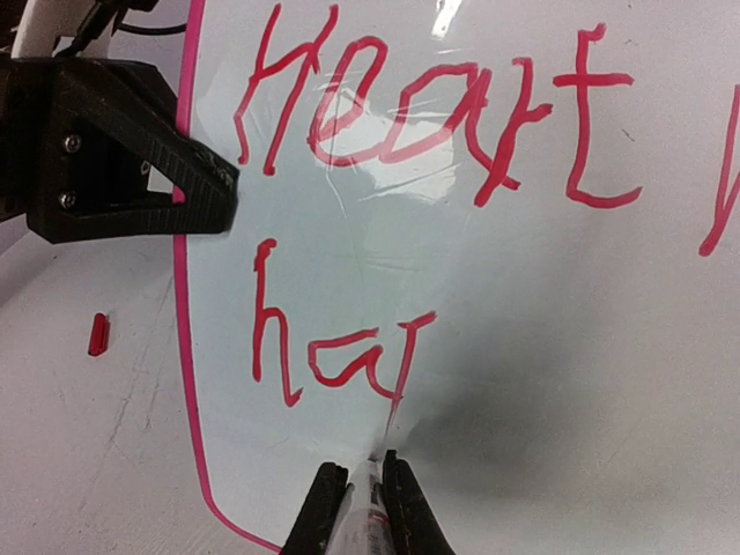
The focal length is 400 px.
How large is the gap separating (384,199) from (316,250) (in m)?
0.026

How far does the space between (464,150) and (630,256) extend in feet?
0.172

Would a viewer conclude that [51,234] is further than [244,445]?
No

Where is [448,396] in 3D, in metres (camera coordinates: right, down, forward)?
(0.027, 0.036, 0.117)

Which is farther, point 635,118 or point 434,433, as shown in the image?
point 434,433

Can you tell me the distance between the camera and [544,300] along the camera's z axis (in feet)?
0.327

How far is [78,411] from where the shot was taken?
25.2cm

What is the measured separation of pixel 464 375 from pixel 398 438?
0.035 m

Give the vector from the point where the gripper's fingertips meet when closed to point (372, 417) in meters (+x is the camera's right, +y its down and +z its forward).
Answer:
(0.002, -0.004, 0.034)

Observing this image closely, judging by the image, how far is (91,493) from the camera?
0.210 m

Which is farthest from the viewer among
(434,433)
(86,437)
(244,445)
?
(86,437)

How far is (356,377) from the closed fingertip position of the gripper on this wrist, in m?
0.037

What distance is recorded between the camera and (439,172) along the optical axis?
0.324ft

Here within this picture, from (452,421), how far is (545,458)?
0.117 ft

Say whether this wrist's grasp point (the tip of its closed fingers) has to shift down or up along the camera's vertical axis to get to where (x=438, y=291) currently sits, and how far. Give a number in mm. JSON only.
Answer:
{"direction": "up", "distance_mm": 47}

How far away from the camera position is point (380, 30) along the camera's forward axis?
92mm

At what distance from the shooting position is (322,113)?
4.08 inches

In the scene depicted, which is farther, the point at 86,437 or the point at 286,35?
the point at 86,437

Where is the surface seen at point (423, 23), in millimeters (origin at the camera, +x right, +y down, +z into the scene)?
(16, -66, 88)

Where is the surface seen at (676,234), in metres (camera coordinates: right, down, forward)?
(0.084, -0.012, 0.082)

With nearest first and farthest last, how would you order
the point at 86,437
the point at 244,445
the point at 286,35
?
1. the point at 286,35
2. the point at 244,445
3. the point at 86,437

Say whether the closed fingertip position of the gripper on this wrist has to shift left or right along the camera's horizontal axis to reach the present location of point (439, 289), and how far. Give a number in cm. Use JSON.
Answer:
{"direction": "right", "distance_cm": 1.9}

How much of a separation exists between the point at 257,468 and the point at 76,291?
12.26 inches

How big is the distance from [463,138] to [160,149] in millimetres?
91

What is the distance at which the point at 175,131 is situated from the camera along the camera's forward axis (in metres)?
0.117

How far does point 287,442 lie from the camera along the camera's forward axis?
145 mm

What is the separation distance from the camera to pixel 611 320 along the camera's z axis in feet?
0.311
